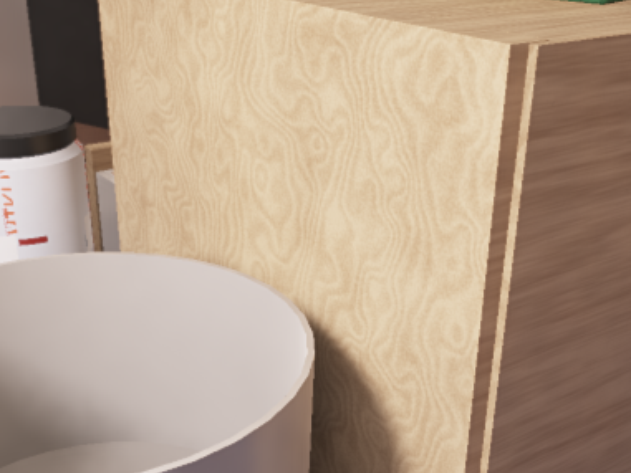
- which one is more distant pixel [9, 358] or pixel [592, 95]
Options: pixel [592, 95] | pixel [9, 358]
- pixel [9, 358]
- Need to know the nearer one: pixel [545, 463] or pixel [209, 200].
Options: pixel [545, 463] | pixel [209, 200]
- pixel [545, 463]
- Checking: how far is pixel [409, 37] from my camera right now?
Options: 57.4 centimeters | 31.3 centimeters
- 31.3 centimeters
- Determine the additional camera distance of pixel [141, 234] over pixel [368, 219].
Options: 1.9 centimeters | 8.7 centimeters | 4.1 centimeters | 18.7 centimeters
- 18.7 centimeters
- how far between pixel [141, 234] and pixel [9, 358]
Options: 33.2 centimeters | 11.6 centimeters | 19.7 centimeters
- 11.6 centimeters
